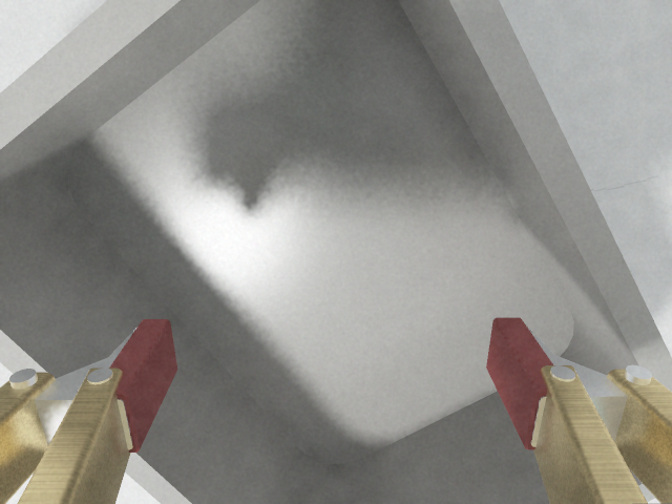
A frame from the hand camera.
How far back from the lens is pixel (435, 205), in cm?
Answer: Roughly 16.4 cm
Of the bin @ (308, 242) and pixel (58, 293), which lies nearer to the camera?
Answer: Pixel (58, 293)
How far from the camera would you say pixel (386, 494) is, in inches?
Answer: Roughly 7.3 in
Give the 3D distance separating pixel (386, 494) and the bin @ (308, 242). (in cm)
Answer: Roughly 10.2 cm
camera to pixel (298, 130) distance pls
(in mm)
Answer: Roughly 155 mm
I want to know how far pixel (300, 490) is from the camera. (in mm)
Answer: Roughly 190 mm
